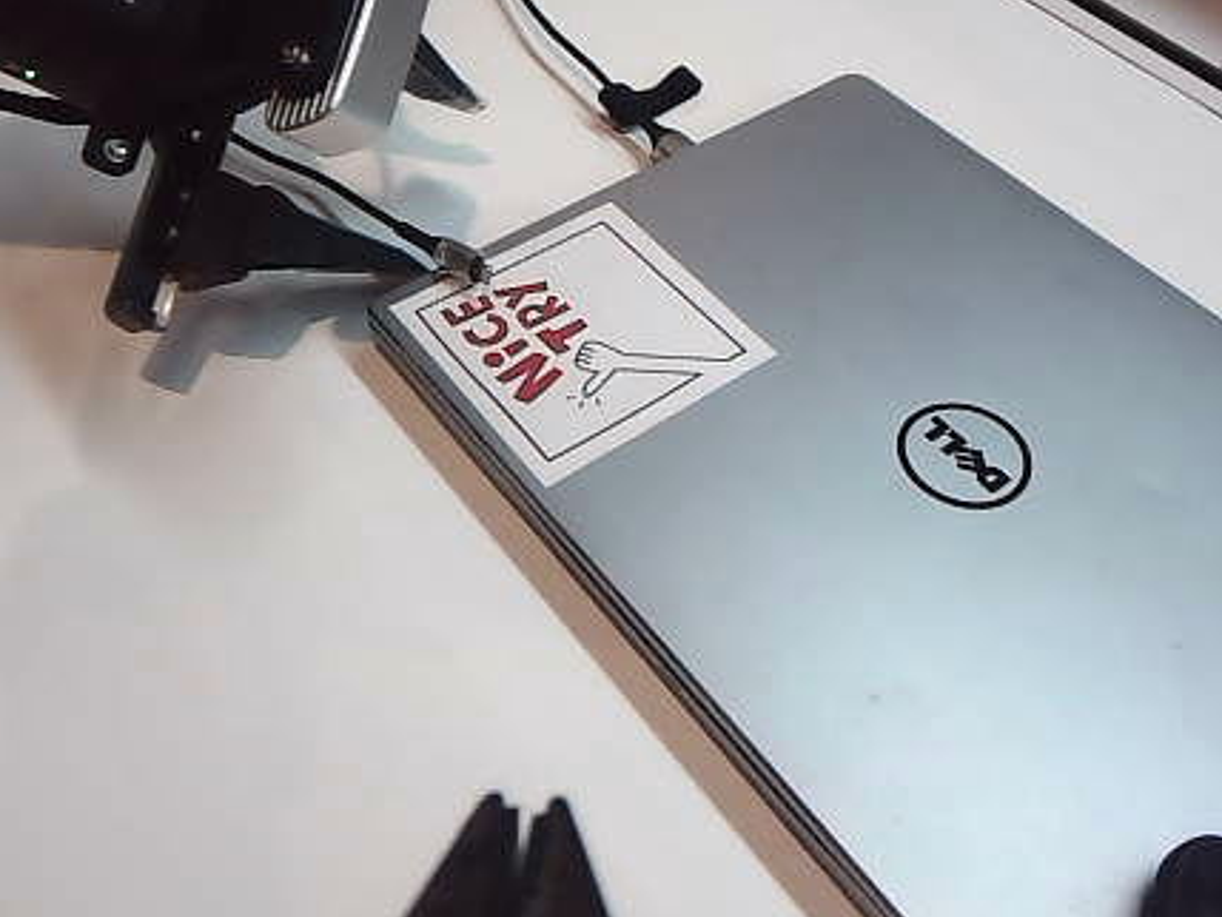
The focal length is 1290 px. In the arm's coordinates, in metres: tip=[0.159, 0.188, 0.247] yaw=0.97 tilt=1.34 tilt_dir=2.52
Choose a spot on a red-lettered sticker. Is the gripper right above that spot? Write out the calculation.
Red-lettered sticker: at (582, 328)
Spot straight below the gripper: below the image
Offset right in the image ≈ 0.000 m
Offset up in the image ≈ 0.262 m
Image right, in the arm's axes = (cos(yaw), sin(yaw)) = (cos(0.97), sin(0.97)) = (0.565, 0.825)
Image up, in the arm's axes = (-sin(yaw), cos(yaw)) = (-0.825, 0.565)
Move = offset right × image right + offset up × image up = 0.000 × (0.565, 0.825) + 0.262 × (-0.825, 0.565) = (-0.216, 0.148) m
Goal = tip + move = (0.159, 0.188) + (-0.216, 0.148) = (-0.057, 0.336) m
Distance to move = √((-0.216)² + 0.148²) = 0.262 m
Lined up (within 0.02 m)? 0.262 ≥ 0.02, so no
